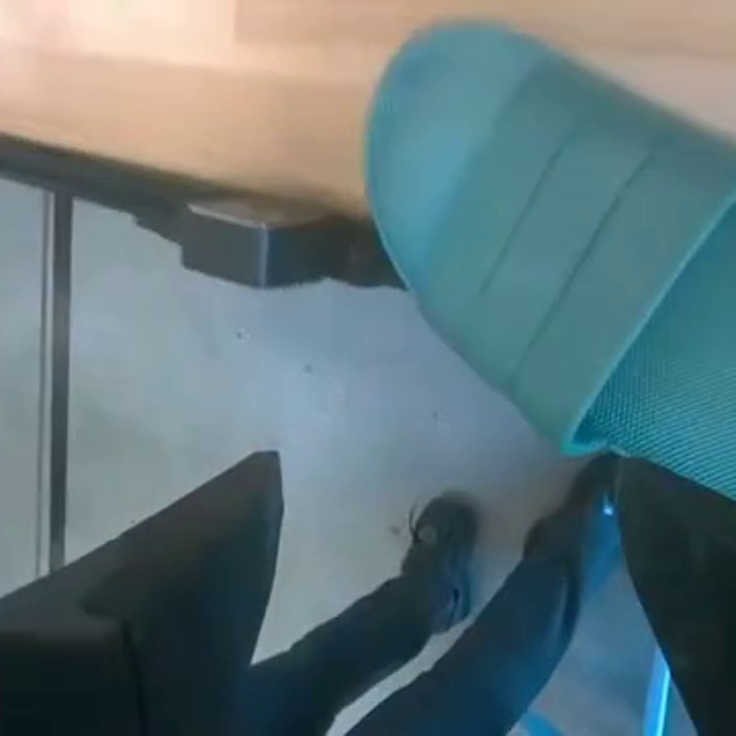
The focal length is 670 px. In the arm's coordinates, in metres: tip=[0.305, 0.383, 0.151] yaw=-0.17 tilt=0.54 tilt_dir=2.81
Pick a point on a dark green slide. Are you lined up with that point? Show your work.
Dark green slide: at (690, 328)
Going straight down, the gripper lands at: (611, 348)
Gap right in the picture ≈ 0.019 m
Gap up in the picture ≈ 0.005 m
Picture right, in the arm's axes = (cos(yaw), sin(yaw)) = (cos(-0.17), sin(-0.17)) = (0.986, -0.169)
Picture up, in the arm's axes = (-sin(yaw), cos(yaw)) = (0.169, 0.986)
Move = gap right × picture right + gap up × picture up = 0.019 × (0.986, -0.169) + 0.005 × (0.169, 0.986) = (0.020, 0.002) m
Goal = tip + move = (0.305, 0.383) + (0.020, 0.002) = (0.325, 0.385) m
Distance to move = √(0.020² + 0.002²) = 0.02010 m
Lined up (within 0.02 m)? 0.02010 ≥ 0.02, so no
